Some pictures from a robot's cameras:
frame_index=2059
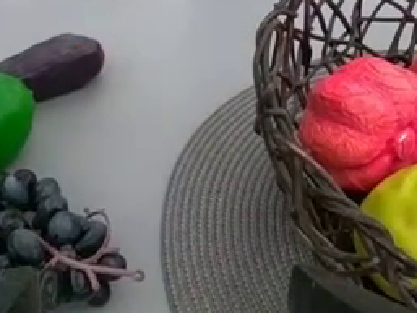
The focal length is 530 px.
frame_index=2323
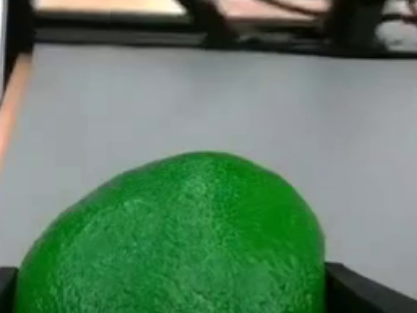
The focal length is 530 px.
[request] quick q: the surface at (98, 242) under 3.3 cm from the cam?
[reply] no
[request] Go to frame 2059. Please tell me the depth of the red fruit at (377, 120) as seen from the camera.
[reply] 29.8 cm
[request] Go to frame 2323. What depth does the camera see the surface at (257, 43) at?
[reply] 57.1 cm
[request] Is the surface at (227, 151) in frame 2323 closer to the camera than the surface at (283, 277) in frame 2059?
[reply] no
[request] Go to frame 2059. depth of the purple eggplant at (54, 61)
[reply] 38.6 cm
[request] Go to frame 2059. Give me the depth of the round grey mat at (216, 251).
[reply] 31.8 cm
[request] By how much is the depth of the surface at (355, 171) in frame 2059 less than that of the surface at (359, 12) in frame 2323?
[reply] 25.9 cm
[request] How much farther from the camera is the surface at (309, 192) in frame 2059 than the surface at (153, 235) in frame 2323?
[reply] 14.0 cm
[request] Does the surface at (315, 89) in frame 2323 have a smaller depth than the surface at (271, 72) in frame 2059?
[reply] no
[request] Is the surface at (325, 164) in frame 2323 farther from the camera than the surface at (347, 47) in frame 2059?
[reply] yes
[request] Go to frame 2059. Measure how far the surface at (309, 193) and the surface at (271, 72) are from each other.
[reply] 6.8 cm
